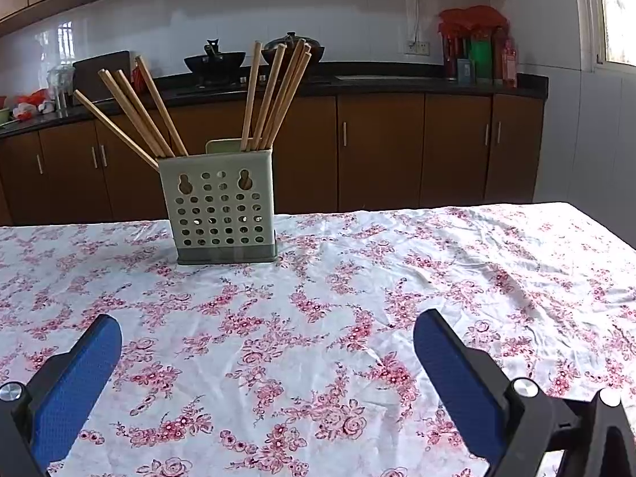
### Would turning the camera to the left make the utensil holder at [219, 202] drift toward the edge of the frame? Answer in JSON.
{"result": "no"}

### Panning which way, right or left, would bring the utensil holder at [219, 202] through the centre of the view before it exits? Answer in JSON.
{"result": "left"}

